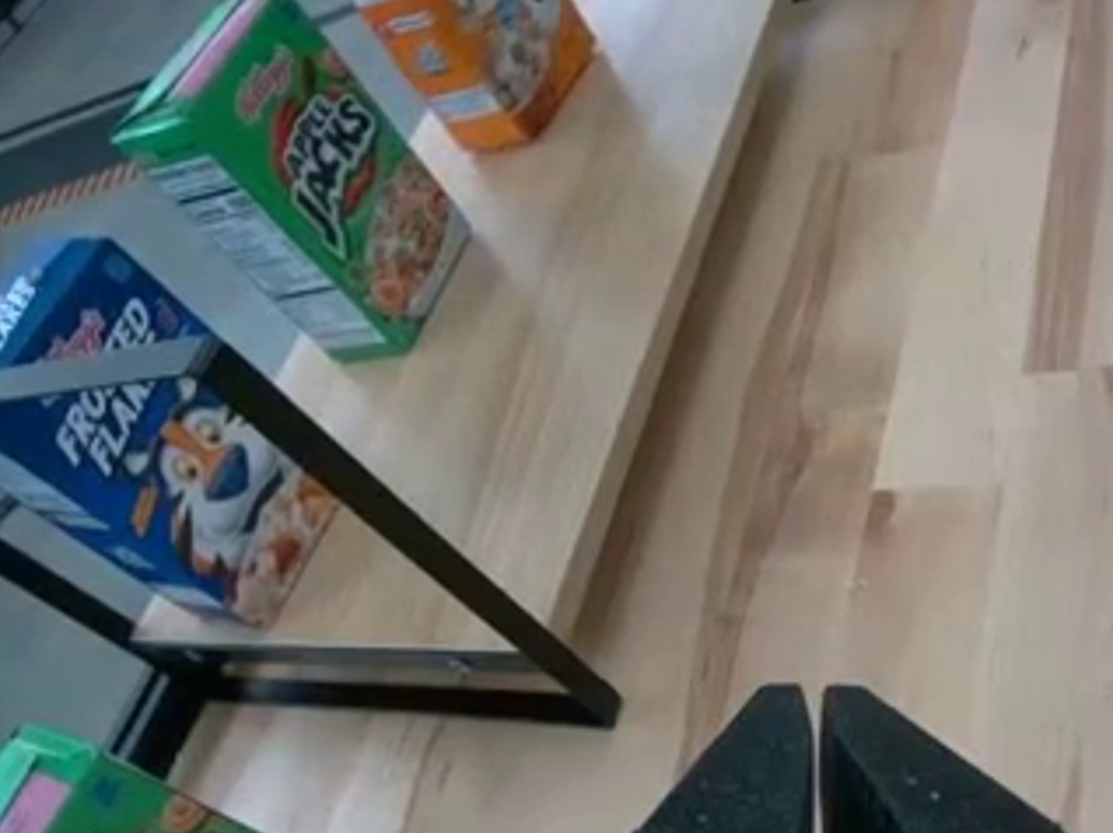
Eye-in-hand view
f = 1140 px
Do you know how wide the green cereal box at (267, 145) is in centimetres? About 8.0 cm
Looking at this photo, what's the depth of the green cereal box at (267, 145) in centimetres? About 39.5 cm
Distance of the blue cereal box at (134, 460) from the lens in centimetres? About 35.0 cm
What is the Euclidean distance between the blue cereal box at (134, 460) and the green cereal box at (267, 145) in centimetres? About 12.4 cm
